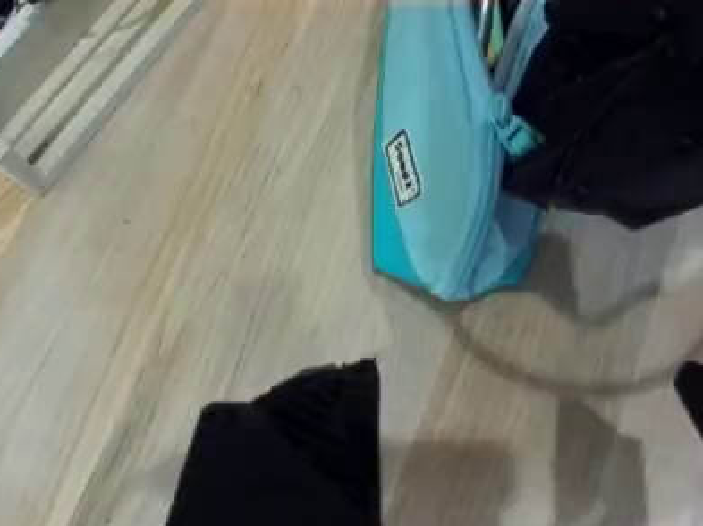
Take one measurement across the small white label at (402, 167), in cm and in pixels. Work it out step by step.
Real size ≈ 3.3 cm
Opposite edges: (395, 134), (410, 200)
Apparent size = √((410 − 395)² + (200 − 134)²) = 68 px
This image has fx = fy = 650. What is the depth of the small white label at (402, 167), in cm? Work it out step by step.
Distance from the camera = focal length × real size / apparent size = 650 × 3.3 / 68 = 31.5 cm
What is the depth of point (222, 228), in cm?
33.8
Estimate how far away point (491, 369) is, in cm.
32.5
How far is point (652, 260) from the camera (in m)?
0.34
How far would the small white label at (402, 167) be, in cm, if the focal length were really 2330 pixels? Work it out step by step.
Distance from the camera = focal length × real size / apparent size = 2330 × 3.3 / 68 = 113.1 cm
